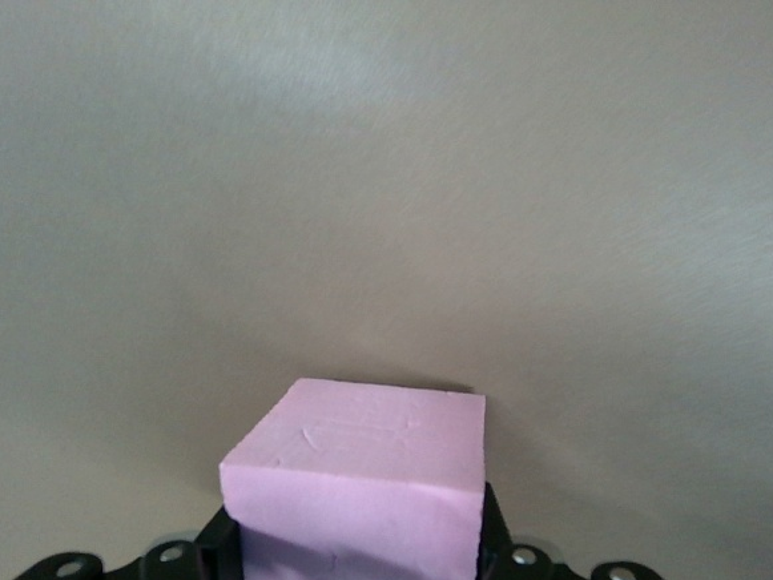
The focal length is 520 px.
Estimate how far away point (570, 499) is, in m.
0.18
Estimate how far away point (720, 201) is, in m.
0.15
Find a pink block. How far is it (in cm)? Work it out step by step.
Pixel: (354, 486)
Edge pixels: (226, 508), (480, 508)
Apparent size = 480 - 226 = 254 px
Actual size ≈ 6.1 cm
Depth = focal length * actual size / apparent size = 520 * 6.1 / 254 = 12.5 cm
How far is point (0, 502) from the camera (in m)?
0.22
